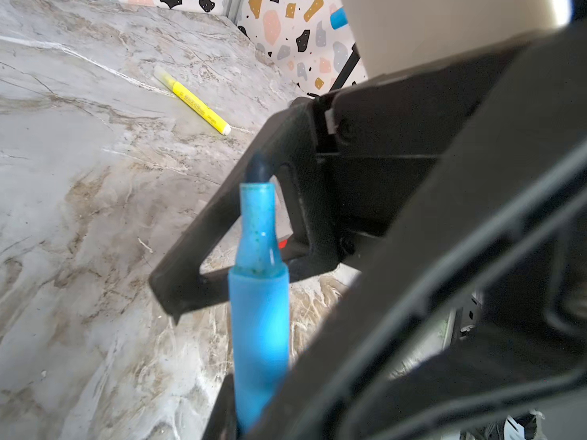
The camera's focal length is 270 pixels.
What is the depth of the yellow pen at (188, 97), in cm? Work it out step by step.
Real span ~ 13.9 cm
Edges: (155, 68), (229, 132)
Span in pixels = sqrt((229 - 155)**2 + (132 - 68)**2) = 98 px
Distance from the camera = focal length * real span / span in pixels = 270 * 13.9 / 98 = 38.3 cm
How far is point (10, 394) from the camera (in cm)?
15.9
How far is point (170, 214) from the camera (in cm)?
27.5
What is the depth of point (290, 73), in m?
0.661
